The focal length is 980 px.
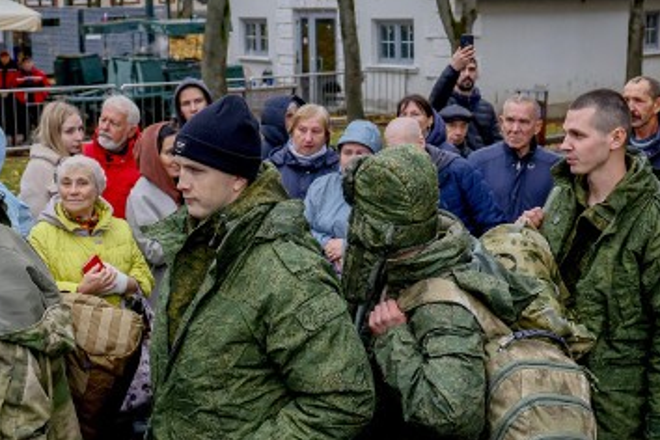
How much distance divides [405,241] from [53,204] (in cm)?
273

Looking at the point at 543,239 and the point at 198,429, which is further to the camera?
the point at 543,239

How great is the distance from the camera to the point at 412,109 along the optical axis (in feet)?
23.7

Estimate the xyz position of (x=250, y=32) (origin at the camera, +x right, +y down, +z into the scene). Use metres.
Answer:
(-2.30, -5.44, 28.93)

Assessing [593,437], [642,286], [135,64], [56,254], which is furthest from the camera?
[135,64]

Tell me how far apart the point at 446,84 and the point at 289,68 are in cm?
1891

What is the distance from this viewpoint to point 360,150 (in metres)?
5.85

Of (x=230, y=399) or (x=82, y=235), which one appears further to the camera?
(x=82, y=235)

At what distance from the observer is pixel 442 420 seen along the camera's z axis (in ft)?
9.38

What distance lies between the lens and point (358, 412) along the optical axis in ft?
9.60

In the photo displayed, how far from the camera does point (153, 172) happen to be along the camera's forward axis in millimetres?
5970

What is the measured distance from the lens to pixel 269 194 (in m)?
3.18

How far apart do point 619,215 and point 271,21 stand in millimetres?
24701

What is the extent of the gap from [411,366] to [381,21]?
22797 millimetres

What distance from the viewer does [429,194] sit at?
10.2ft

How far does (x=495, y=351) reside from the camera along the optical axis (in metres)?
3.04

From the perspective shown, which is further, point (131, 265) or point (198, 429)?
point (131, 265)

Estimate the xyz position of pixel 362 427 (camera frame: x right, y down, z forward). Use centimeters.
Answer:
(10, 63, 295)

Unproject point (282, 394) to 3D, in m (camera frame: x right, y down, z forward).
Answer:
(-0.15, 0.55, 3.07)

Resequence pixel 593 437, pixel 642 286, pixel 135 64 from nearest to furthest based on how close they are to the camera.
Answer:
pixel 593 437, pixel 642 286, pixel 135 64

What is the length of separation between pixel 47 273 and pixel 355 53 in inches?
585

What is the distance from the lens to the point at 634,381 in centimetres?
375

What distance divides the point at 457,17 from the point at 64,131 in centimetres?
1737
